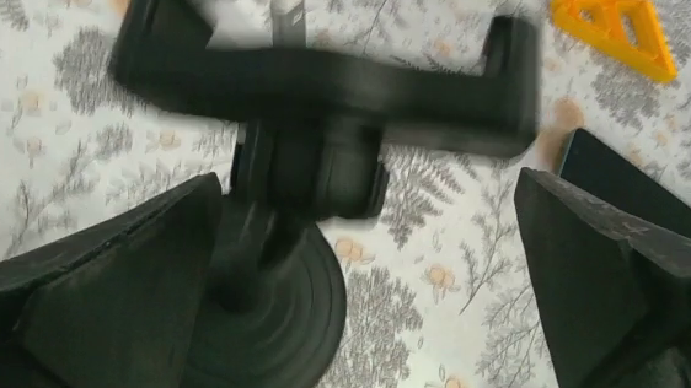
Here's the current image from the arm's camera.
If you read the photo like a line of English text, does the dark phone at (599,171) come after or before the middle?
after

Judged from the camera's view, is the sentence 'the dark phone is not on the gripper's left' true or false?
true

